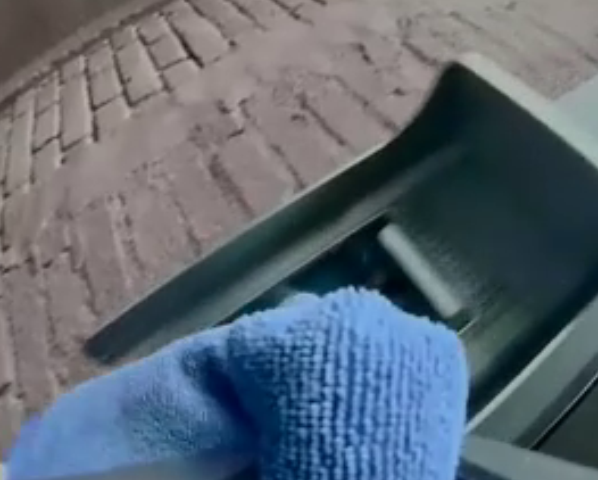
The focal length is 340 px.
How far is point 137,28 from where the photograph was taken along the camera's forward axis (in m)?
0.680

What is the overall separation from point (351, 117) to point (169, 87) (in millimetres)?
306

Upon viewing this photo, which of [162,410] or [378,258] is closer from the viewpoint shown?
[162,410]

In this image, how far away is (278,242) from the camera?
188mm

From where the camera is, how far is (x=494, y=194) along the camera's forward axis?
0.150 m

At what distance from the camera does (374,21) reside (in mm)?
521

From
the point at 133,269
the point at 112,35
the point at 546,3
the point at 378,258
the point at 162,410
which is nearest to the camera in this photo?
the point at 162,410

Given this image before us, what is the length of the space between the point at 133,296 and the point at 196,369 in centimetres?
28.0

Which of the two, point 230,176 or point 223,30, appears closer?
point 230,176

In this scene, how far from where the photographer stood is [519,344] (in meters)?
0.126

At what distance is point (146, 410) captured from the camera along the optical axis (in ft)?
0.383

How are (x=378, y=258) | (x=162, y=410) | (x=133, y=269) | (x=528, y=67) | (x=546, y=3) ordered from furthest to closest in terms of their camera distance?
(x=546, y=3), (x=528, y=67), (x=133, y=269), (x=378, y=258), (x=162, y=410)

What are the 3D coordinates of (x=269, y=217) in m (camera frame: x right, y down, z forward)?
(-0.015, -0.011, 0.175)

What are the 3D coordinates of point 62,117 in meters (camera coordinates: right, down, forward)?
(-0.432, -0.220, 0.572)

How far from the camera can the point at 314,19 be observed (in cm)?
55.1

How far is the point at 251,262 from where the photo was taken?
188mm

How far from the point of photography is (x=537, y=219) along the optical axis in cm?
13.4

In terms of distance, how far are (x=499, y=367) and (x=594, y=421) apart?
275mm

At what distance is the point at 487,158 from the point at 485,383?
0.353 ft

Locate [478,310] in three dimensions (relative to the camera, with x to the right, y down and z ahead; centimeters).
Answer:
(8.0, 3.2, 13.9)

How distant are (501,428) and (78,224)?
0.537 m

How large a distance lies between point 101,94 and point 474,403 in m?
0.701
